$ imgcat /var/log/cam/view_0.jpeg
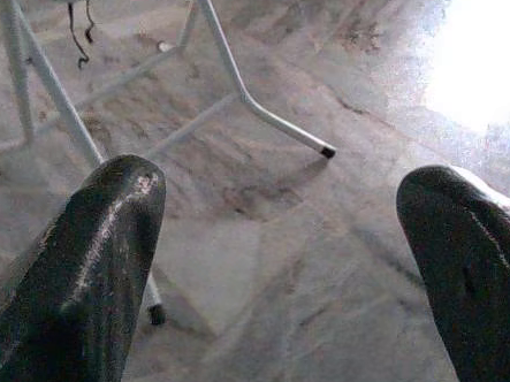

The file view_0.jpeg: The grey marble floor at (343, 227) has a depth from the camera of 92.6 centimetres.
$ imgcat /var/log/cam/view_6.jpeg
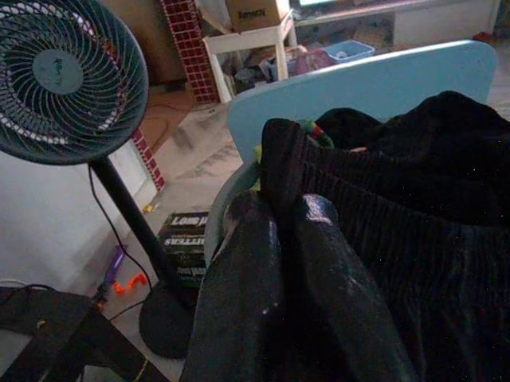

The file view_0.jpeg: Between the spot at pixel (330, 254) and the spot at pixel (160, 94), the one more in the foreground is the spot at pixel (330, 254).
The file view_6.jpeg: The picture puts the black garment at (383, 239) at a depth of 11.6 centimetres.
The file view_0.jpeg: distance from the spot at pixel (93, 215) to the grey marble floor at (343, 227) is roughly 87.9 centimetres
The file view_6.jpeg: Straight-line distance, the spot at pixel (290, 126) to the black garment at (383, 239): 5.4 centimetres.
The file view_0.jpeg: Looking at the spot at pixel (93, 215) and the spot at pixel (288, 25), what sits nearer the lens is the spot at pixel (93, 215).
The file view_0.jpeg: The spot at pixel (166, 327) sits 81.1 centimetres from the camera.
